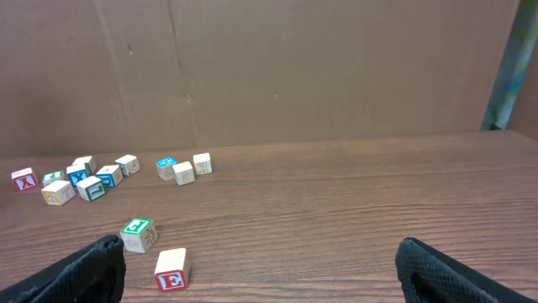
Would you need to add to the green-faced cube @ (139, 231)'s x-coordinate to reach the centre's x?

Yes.

Would tapping the pale cube @ (183, 173) from the left move it closer to the middle of the image?

Yes.

